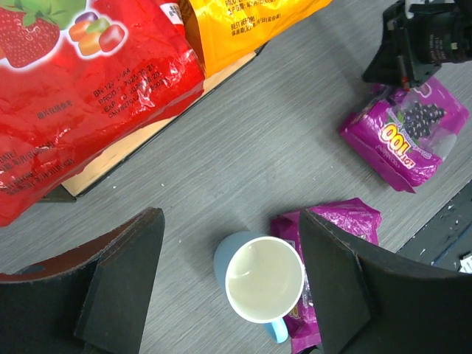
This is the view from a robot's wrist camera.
I need the 3D location of the light blue mug in the camera's coordinate frame (x right, y down, z forward). What is it in centimeters?
2.9, 11.8, 36.0
